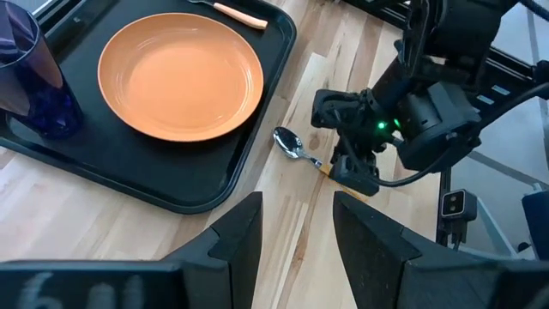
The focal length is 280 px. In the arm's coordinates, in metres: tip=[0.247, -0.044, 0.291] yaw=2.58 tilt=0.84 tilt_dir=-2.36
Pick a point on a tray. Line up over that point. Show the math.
Tray: pixel (177, 175)
Where the gripper would land: (229, 270)
Gap right in the picture ≈ -0.085 m
Gap up in the picture ≈ 0.128 m
Picture right, in the arm's axes = (cos(yaw), sin(yaw)) = (cos(2.58), sin(2.58)) = (-0.846, 0.533)
Picture up, in the arm's axes = (-sin(yaw), cos(yaw)) = (-0.533, -0.846)
Move = gap right · picture right + gap up · picture up = -0.085 · (-0.846, 0.533) + 0.128 · (-0.533, -0.846) = (0.004, -0.154) m
New position = tip + move = (0.247, -0.044) + (0.004, -0.154) = (0.251, -0.198) m
Length of the move = √(0.004² + (-0.154)²) = 0.154 m
Already lined up (within 0.02 m)? 0.154 ≥ 0.02, so no
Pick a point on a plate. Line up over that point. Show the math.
Plate: pixel (180, 73)
Where the gripper would land: (229, 270)
Gap right in the picture ≈ -0.108 m
Gap up in the picture ≈ 0.310 m
Picture right, in the arm's axes = (cos(yaw), sin(yaw)) = (cos(2.58), sin(2.58)) = (-0.846, 0.533)
Picture up, in the arm's axes = (-sin(yaw), cos(yaw)) = (-0.533, -0.846)
Move = gap right · picture right + gap up · picture up = -0.108 · (-0.846, 0.533) + 0.310 · (-0.533, -0.846) = (-0.074, -0.320) m
New position = tip + move = (0.247, -0.044) + (-0.074, -0.320) = (0.173, -0.364) m
Length of the move = √((-0.074)² + (-0.320)²) = 0.328 m
Already lined up (within 0.02 m)? 0.328 ≥ 0.02, so no
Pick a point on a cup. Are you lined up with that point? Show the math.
Cup: pixel (39, 102)
Where the gripper would land: (229, 270)
Gap right in the picture ≈ -0.240 m
Gap up in the picture ≈ 0.168 m
Picture right, in the arm's axes = (cos(yaw), sin(yaw)) = (cos(2.58), sin(2.58)) = (-0.846, 0.533)
Picture up, in the arm's axes = (-sin(yaw), cos(yaw)) = (-0.533, -0.846)
Move = gap right · picture right + gap up · picture up = -0.240 · (-0.846, 0.533) + 0.168 · (-0.533, -0.846) = (0.113, -0.270) m
New position = tip + move = (0.247, -0.044) + (0.113, -0.270) = (0.360, -0.314) m
Length of the move = √(0.113² + (-0.270)²) = 0.293 m
Lined up (within 0.02 m)? 0.293 ≥ 0.02, so no
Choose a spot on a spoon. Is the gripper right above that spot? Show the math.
Spoon: pixel (288, 141)
Where the gripper would land: (229, 270)
Gap right in the picture ≈ 0.083 m
Gap up in the picture ≈ 0.204 m
Picture right, in the arm's axes = (cos(yaw), sin(yaw)) = (cos(2.58), sin(2.58)) = (-0.846, 0.533)
Picture up, in the arm's axes = (-sin(yaw), cos(yaw)) = (-0.533, -0.846)
Move = gap right · picture right + gap up · picture up = 0.083 · (-0.846, 0.533) + 0.204 · (-0.533, -0.846) = (-0.179, -0.128) m
New position = tip + move = (0.247, -0.044) + (-0.179, -0.128) = (0.068, -0.172) m
Length of the move = √((-0.179)² + (-0.128)²) = 0.220 m
Lined up (within 0.02 m)? 0.220 ≥ 0.02, so no
